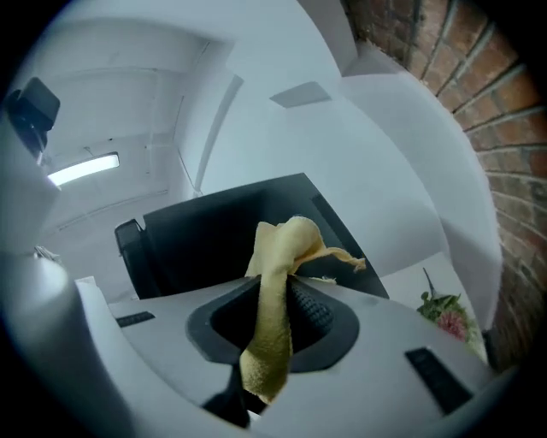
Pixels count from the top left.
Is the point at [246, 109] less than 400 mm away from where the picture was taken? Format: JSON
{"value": false}
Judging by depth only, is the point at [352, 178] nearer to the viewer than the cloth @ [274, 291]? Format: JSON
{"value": false}
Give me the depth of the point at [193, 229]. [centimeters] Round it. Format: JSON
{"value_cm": 14}
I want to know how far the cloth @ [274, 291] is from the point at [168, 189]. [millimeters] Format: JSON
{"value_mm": 3310}
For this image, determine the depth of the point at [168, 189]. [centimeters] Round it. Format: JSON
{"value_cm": 234}
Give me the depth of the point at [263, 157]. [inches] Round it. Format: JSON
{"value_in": 28}
